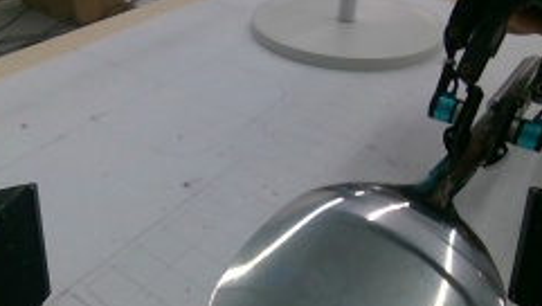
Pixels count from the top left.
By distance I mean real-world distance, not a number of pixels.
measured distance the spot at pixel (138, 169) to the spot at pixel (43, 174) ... 65 mm
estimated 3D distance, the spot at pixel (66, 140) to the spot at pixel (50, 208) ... 78 mm
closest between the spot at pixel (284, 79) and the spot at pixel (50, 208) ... the spot at pixel (50, 208)
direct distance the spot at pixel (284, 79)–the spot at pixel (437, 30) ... 194 mm
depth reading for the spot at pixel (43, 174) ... 327 mm
